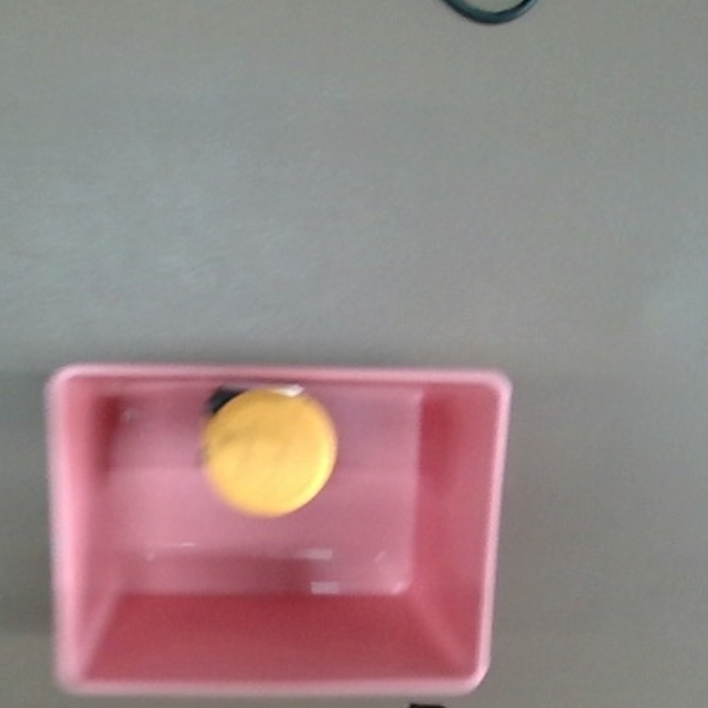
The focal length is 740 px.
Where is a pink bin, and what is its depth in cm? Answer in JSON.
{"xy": [271, 670], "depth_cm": 25.9}
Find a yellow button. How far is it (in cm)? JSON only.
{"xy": [271, 451], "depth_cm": 22.4}
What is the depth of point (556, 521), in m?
0.320
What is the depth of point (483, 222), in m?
0.296
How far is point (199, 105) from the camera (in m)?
0.283
